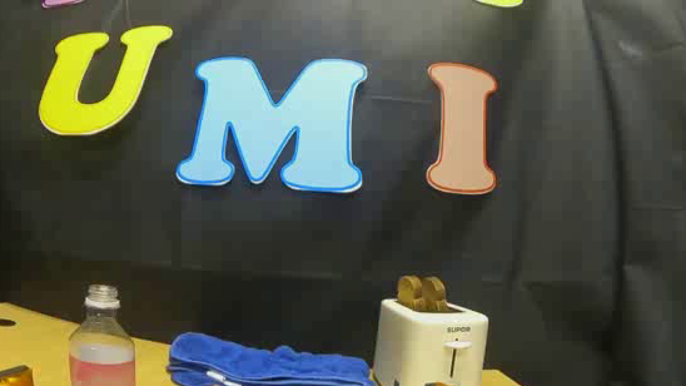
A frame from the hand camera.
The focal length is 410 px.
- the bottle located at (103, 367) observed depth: 250mm.
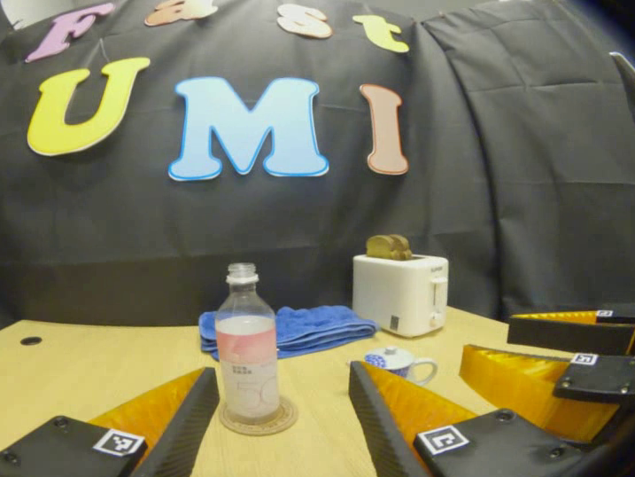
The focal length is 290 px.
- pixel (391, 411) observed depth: 91mm.
